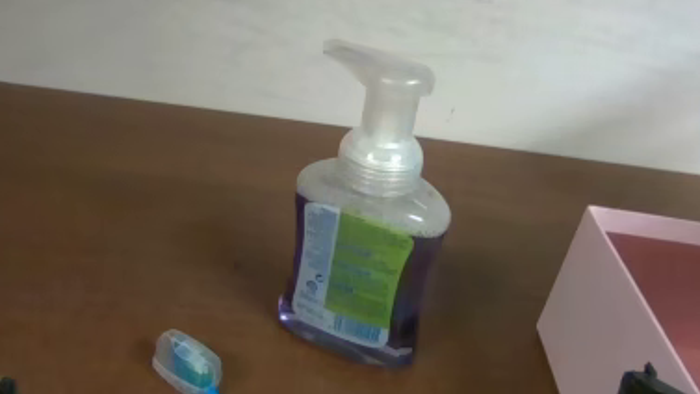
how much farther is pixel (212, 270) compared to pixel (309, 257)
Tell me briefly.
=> The camera's distance to pixel (212, 270) is greater than its distance to pixel (309, 257) by 0.074 m.
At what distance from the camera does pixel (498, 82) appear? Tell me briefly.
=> Pixel (498, 82) lies at roughly 0.613 m from the camera.
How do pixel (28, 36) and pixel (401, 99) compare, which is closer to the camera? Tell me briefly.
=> Out of pixel (28, 36) and pixel (401, 99), closest to the camera is pixel (401, 99).
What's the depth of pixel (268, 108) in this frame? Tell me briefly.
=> The camera is separated from pixel (268, 108) by 0.624 m.
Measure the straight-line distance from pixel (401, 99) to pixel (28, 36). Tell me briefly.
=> Pixel (401, 99) and pixel (28, 36) sit about 0.465 m from each other.
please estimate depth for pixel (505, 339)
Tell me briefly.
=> Pixel (505, 339) has a depth from the camera of 0.380 m.
